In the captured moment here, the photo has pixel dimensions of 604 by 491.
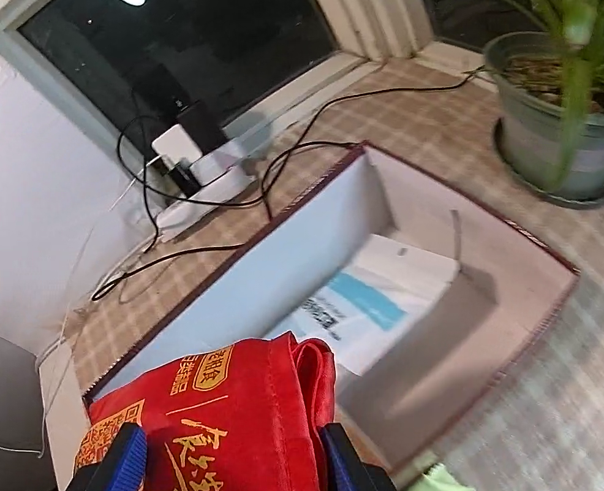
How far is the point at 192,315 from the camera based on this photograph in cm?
27.0

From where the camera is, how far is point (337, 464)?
0.085 m

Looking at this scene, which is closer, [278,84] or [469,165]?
[469,165]

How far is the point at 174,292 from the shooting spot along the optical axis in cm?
41.7

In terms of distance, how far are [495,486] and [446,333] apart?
0.404ft

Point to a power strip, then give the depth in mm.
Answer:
[198,171], 442 mm

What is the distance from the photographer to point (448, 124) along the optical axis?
1.381 feet

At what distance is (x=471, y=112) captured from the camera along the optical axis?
1.378 feet

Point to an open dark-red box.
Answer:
[553, 288]

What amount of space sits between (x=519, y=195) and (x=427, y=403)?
22.4 centimetres

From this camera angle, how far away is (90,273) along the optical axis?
456mm

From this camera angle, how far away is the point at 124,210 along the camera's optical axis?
44.8cm

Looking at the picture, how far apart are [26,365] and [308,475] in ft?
1.887

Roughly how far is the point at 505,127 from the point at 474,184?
0.072m

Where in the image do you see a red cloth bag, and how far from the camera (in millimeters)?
(234, 478), 89 millimeters

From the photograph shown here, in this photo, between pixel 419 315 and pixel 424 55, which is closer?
pixel 419 315

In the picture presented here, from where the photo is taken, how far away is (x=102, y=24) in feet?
1.182

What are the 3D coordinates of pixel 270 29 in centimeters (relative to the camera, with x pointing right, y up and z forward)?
(-2.9, 32.2, 49.3)

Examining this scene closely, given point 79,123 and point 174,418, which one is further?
point 79,123

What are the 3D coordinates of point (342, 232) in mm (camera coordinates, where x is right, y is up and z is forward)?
(35, 12, 328)

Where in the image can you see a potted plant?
(559,110)
